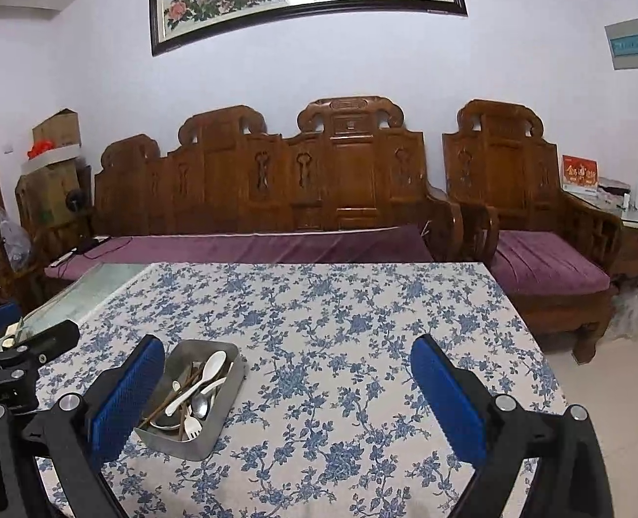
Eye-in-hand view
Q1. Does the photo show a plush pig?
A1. No.

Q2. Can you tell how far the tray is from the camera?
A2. I'd say 0.32 m.

